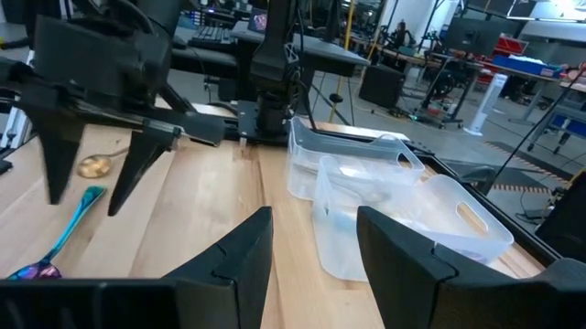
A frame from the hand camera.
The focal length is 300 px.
Prompt: Treating the image as a 2D array with row 0 at the bottom, is the rainbow spoon at [41, 270] in a higher-numbered row than the gold spoon at [94, 167]? Return JSON.
Response: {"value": "no"}

Prompt: If the camera were focused on the gold spoon at [94, 167], would switching to the rainbow spoon at [41, 270] mean focusing nearer? Return JSON.
Response: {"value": "yes"}

